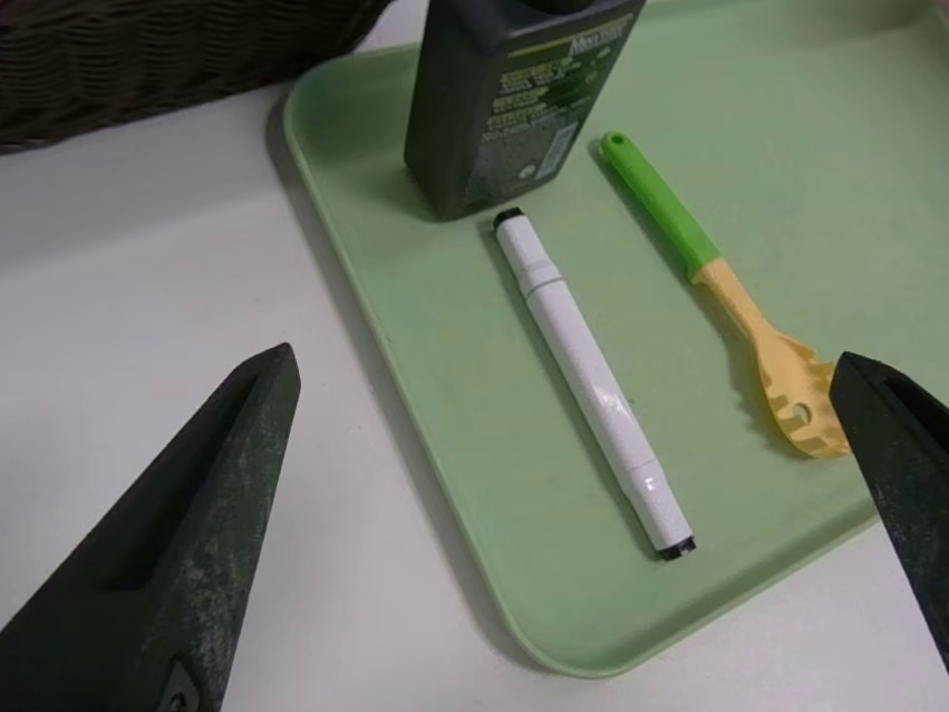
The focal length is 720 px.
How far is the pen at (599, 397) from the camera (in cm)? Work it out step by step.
Physical size ≈ 15.2 cm
Edge pixels: (504, 212), (681, 555)
Apparent size = √((681 − 504)² + (555 − 212)²) = 386 px
Depth = focal length × physical size / apparent size = 720 × 15.2 / 386 = 28.4 cm
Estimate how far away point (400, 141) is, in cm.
31.0
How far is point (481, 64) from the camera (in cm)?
21.8
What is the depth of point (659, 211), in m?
0.32
